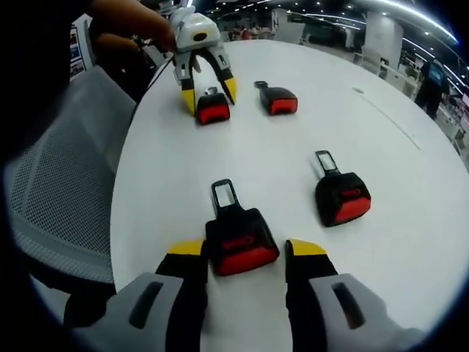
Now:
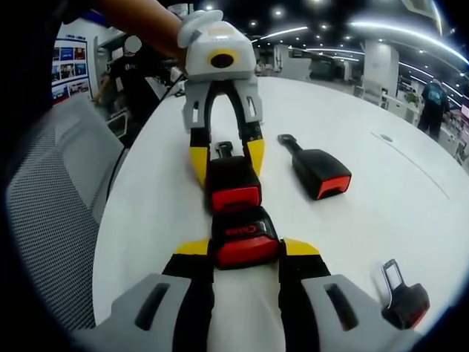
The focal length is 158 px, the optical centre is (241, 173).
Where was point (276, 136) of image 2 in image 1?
[253, 82]
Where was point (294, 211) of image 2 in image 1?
[254, 121]
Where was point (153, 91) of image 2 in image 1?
[152, 60]
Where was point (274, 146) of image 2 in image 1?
[250, 89]
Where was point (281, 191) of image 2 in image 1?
[248, 112]
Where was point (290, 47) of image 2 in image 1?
[289, 12]
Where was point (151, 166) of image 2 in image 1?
[158, 109]
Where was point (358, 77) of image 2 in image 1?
[358, 45]
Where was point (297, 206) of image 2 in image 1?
[257, 119]
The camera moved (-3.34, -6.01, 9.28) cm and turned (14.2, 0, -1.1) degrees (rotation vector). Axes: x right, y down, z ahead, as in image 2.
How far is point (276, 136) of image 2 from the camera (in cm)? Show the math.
In image 1: (253, 82)
Lens distortion: too large to triangulate
Estimated depth: about 29.4 cm
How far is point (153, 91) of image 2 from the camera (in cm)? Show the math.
In image 1: (152, 60)
Lens distortion: too large to triangulate
Estimated depth: about 84.3 cm
